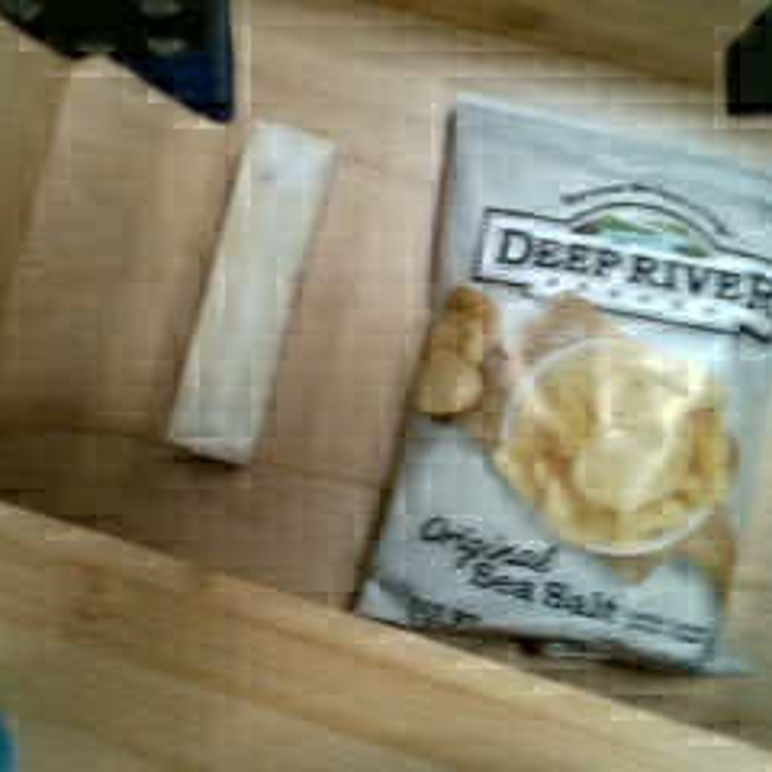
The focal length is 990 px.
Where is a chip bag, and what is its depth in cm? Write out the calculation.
Location: (632, 249)
Endpoints: (539, 639), (651, 146)
Size in pixels = sqrt((651 - 539)**2 + (639 - 146)**2) = 506 px
True size ~ 17.4 cm
Distance from the camera = focal length * true size / size in pixels = 990 * 17.4 / 506 = 34.0 cm
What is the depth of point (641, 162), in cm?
34.5
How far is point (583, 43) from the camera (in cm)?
35.3
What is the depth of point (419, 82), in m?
0.370
